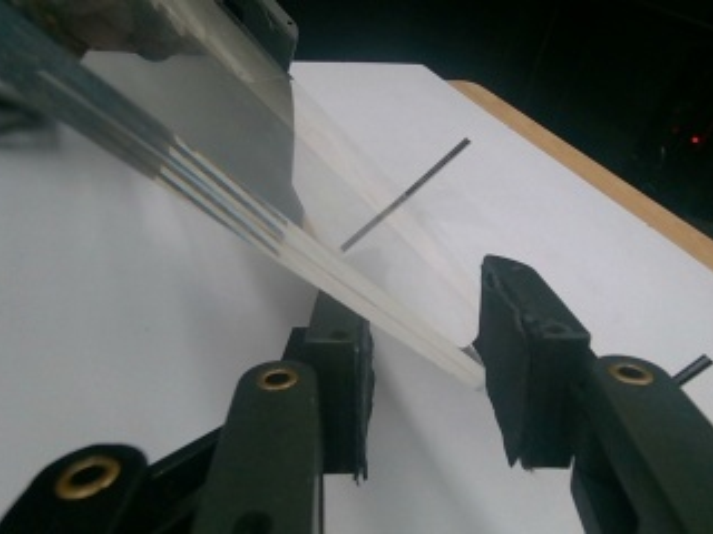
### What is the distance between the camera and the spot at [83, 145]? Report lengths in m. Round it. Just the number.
0.37

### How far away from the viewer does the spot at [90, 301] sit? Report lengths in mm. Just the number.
258

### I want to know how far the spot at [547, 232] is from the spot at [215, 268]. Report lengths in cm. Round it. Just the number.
26

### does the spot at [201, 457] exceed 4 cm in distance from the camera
yes

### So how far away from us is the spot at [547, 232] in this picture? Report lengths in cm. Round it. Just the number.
39

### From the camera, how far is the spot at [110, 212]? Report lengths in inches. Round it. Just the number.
12

